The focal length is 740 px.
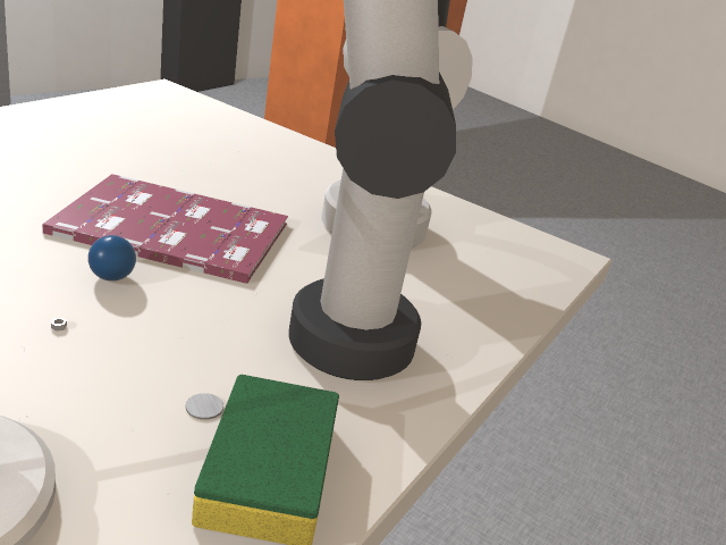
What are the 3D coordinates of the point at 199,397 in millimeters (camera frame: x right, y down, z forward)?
(-113, 87, 509)

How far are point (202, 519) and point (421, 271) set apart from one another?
0.375 metres

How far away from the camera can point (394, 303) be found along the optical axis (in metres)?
0.562

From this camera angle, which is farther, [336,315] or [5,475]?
[336,315]

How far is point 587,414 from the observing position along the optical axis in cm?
158.5

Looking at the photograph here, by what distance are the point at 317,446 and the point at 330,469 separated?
36 millimetres

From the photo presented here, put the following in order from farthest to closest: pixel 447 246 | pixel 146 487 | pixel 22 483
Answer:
1. pixel 447 246
2. pixel 146 487
3. pixel 22 483

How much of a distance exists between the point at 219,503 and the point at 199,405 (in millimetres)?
108

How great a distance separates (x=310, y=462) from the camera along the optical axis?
434 mm

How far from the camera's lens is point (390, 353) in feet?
1.807

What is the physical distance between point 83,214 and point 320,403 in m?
0.345

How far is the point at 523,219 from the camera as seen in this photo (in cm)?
245.6

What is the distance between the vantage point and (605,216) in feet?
8.566

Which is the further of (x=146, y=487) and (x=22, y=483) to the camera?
(x=146, y=487)

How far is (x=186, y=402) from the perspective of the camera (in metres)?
0.503

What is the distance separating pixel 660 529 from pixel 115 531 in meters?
1.185

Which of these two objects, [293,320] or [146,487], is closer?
[146,487]

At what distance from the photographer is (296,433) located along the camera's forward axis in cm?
45.4

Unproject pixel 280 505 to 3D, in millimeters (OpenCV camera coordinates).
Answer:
(-45, 127, 402)

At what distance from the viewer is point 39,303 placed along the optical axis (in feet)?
1.884

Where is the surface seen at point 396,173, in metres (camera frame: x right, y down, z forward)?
(0.022, -0.065, 0.482)

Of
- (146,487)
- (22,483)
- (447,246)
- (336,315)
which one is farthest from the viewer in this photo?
(447,246)

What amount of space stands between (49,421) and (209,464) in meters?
0.123
